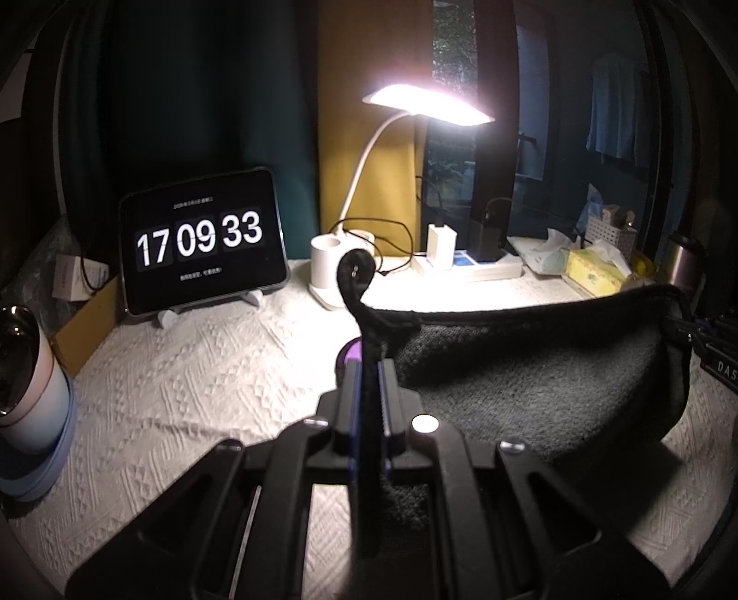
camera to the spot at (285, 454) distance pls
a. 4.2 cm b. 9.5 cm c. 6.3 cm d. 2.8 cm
c.
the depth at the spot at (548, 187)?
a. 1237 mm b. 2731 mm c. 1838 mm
c.
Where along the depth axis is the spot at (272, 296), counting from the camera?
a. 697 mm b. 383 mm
b.
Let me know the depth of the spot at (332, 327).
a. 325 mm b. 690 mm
a.
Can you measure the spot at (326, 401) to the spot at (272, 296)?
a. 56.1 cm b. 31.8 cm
b.
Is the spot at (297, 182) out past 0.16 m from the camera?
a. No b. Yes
b.
